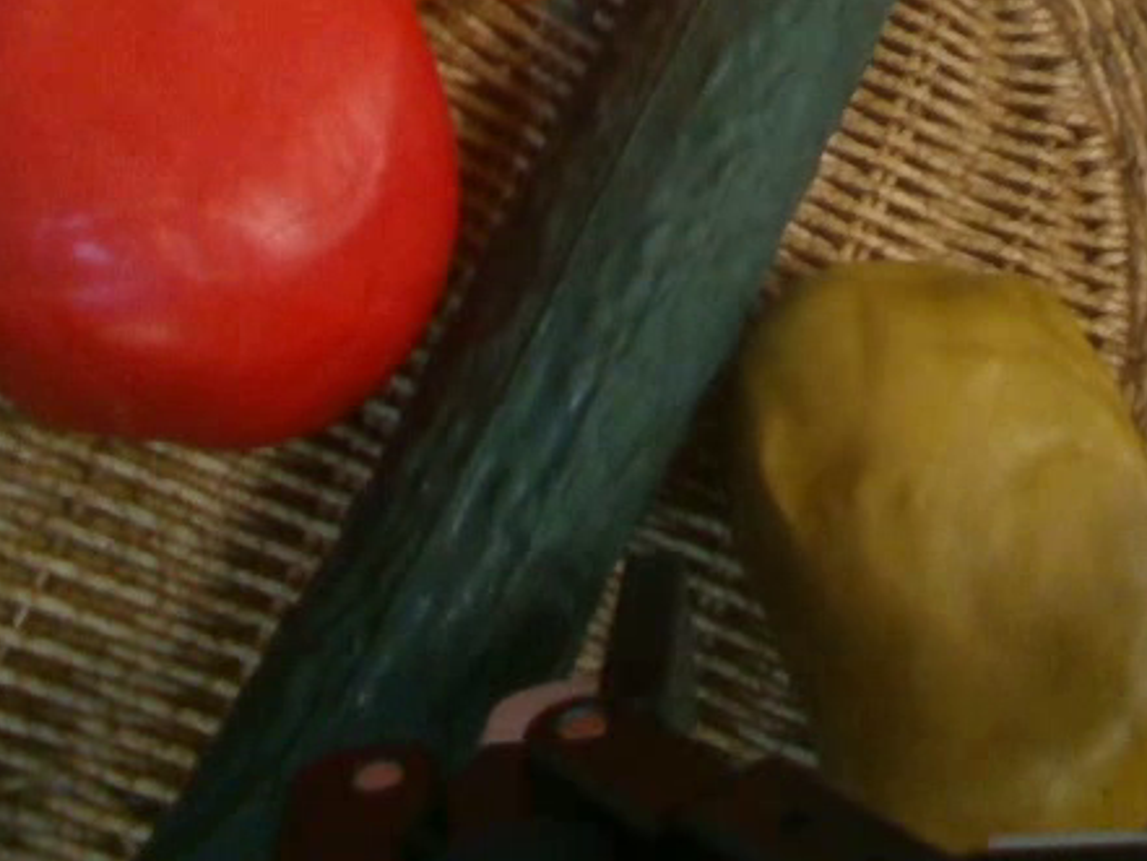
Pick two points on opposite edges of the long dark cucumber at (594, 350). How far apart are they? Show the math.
True span ≈ 3.6 cm
Edge pixels: (469, 279), (695, 408)
Span in pixels = √((695 − 469)² + (408 − 279)²) = 260 px
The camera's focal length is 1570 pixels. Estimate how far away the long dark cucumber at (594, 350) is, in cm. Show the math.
Depth = focal length × true span ÷ span in pixels = 1570 × 3.6 ÷ 260 = 21.7 cm
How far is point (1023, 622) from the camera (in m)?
0.204
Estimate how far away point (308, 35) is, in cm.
19.4
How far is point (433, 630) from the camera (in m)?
0.190
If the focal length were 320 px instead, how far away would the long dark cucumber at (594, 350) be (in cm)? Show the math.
Depth = focal length × true span ÷ span in pixels = 320 × 3.6 ÷ 260 = 4.4 cm
